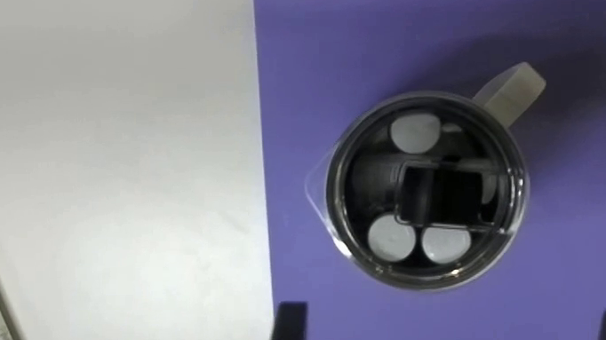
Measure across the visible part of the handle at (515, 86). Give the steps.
True size ≈ 2.8 cm
Edges: (490, 113), (533, 68)
Size in the image = √((533 − 490)² + (113 − 68)²) = 62 px
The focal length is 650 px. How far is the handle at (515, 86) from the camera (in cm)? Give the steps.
Depth = focal length × true size ÷ size in the image = 650 × 2.8 ÷ 62 = 29.4 cm
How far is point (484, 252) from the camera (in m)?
0.281
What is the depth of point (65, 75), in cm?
36.7
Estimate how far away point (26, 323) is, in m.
0.404
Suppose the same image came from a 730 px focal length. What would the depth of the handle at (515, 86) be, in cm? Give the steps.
Depth = focal length × true size ÷ size in the image = 730 × 2.8 ÷ 62 = 33.0 cm
